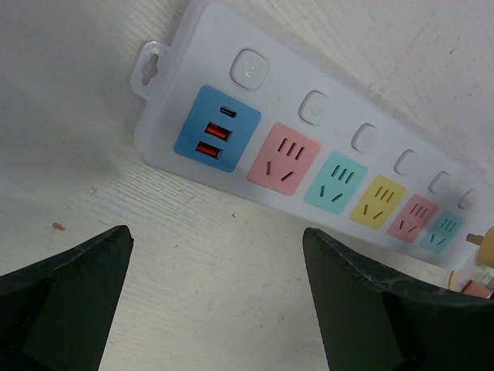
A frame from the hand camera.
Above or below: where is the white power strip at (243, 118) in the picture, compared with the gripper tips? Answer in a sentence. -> The white power strip at (243, 118) appears above the gripper tips in the picture.
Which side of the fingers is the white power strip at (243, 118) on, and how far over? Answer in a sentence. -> With respect to the gripper tips, the lateral displacement of the white power strip at (243, 118) is 1.3 cm to the right.
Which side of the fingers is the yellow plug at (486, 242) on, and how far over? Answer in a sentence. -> With respect to the gripper tips, the lateral displacement of the yellow plug at (486, 242) is 17.7 cm to the right.
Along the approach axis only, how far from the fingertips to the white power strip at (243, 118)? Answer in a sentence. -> Moving straight along its axis, the tool tip reaches the level of the white power strip at (243, 118) after 4.6 cm.
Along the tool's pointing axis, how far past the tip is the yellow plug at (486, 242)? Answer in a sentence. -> Along where the gripper points, the separation between its tips and the yellow plug at (486, 242) is 3.0 cm.
